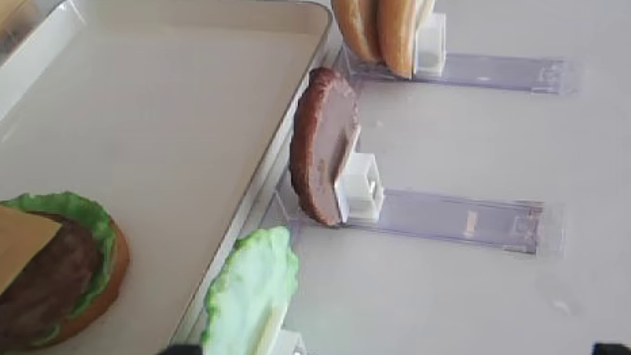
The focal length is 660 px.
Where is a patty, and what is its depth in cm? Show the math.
Pixel: (324, 144)
Edges: (309, 214), (335, 71)
Size in the image = √((335 - 309)² + (214 - 71)²) = 145 px
Real size ≈ 8.1 cm
Depth = focal length × real size / size in the image = 660 × 8.1 / 145 = 36.9 cm
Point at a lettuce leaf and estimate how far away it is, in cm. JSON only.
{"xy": [252, 320], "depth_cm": 30.5}
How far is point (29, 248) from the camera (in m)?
0.370
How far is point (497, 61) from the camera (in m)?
0.509
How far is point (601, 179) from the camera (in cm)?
42.8
